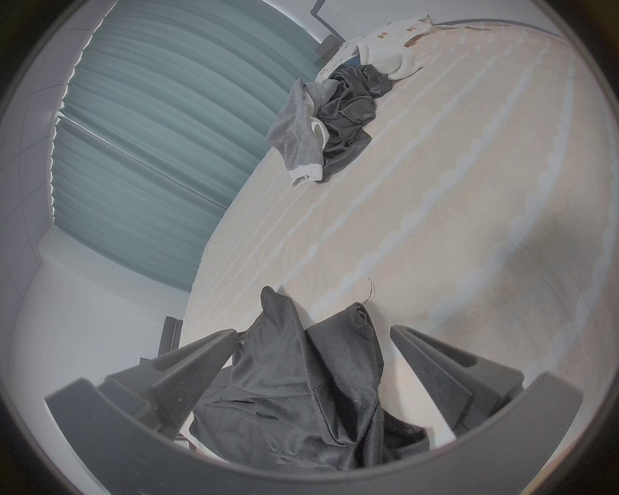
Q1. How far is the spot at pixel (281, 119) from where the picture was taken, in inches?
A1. 12.4

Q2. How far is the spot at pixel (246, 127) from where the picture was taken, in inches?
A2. 46.3

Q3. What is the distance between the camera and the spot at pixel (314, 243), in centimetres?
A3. 23.8

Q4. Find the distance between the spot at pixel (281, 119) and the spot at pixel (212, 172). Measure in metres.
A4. 1.383

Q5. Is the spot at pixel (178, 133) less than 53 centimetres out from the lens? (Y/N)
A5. N.

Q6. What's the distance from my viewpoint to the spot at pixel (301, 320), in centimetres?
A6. 19.2

